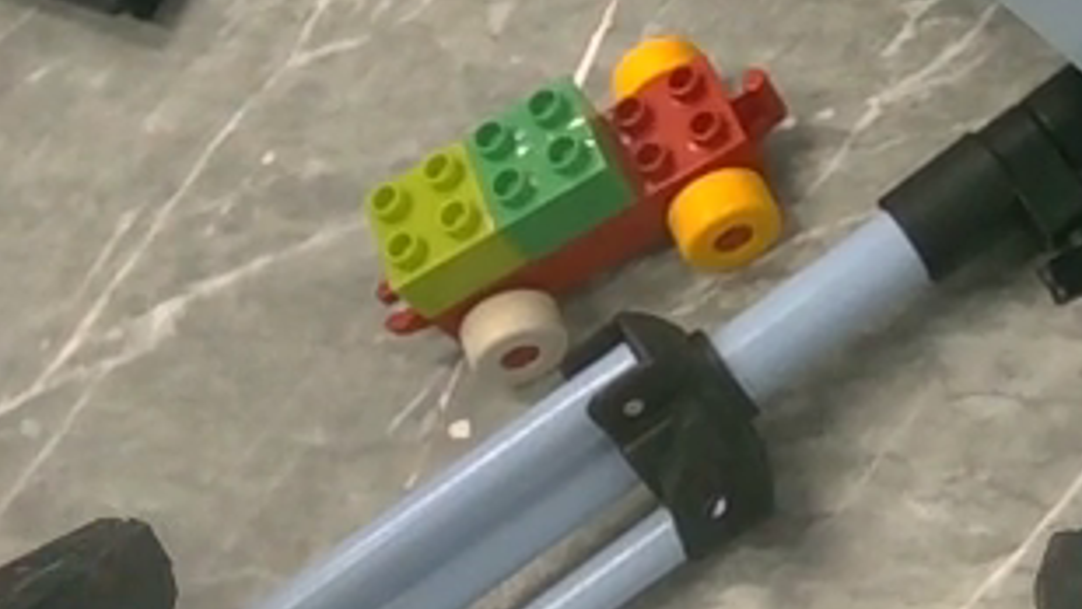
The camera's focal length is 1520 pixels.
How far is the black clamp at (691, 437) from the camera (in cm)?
34.7
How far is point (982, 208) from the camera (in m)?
0.347
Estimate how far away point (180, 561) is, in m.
0.436
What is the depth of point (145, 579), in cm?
14.7
